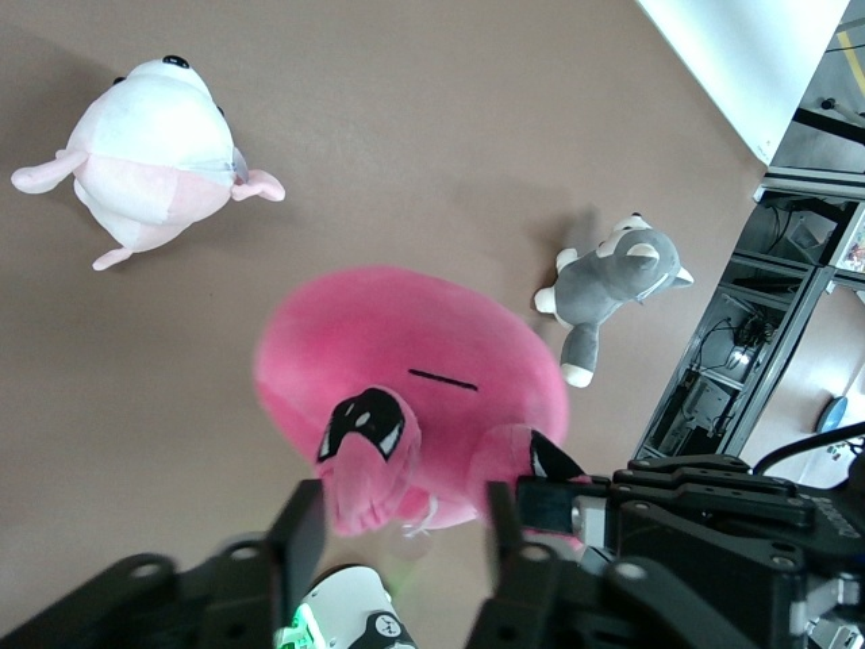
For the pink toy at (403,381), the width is 15.2cm.
